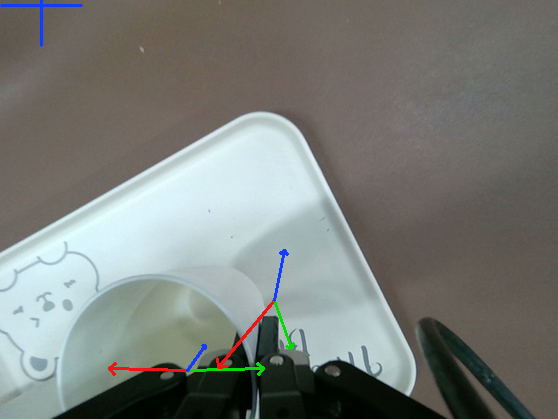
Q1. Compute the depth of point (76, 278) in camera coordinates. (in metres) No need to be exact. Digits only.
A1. 0.26

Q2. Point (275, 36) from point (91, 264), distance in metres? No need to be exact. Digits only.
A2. 0.22

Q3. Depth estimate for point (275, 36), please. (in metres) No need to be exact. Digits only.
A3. 0.23

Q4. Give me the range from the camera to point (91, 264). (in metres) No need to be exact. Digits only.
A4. 0.26

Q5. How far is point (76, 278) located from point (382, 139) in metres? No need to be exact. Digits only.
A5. 0.25

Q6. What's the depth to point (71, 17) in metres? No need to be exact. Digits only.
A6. 0.25

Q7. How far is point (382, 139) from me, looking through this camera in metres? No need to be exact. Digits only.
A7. 0.22

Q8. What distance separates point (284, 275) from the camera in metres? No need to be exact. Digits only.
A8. 0.24

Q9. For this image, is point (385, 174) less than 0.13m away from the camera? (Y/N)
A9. N

